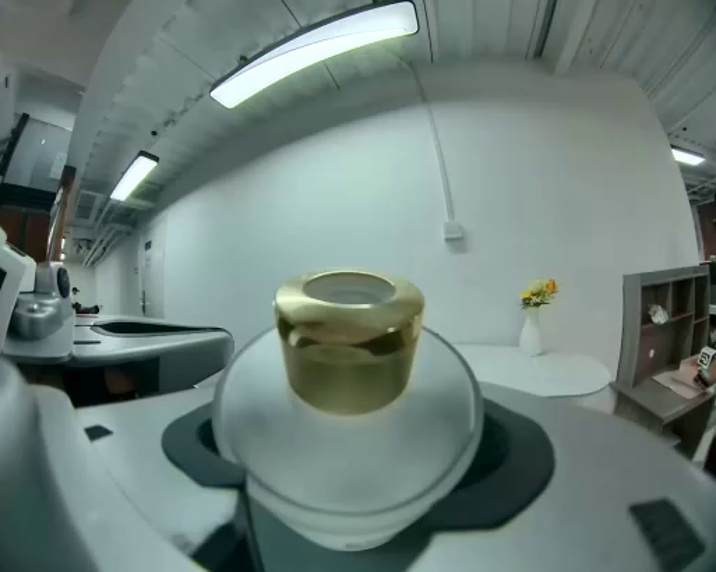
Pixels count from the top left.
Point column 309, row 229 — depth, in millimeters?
1265 mm
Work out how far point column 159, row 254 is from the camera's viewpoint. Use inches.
78.9 in
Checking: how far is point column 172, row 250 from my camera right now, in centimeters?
187.7 cm
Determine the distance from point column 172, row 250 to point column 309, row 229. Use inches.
74.5 in
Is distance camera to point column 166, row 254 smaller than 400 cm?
Yes
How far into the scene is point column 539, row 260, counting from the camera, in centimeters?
86.2 cm
